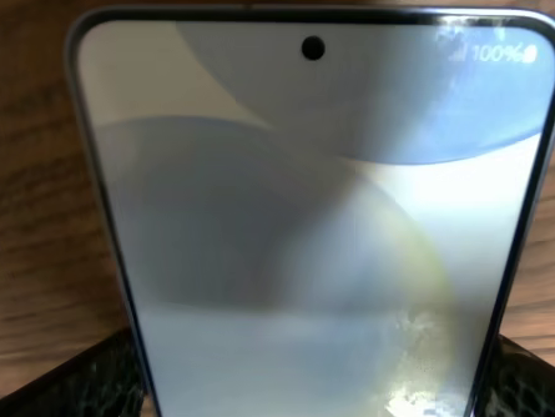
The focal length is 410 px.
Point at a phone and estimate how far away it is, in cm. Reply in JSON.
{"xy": [319, 139], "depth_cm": 6.6}
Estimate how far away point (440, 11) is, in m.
0.058
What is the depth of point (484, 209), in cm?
7.1
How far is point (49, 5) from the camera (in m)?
0.067
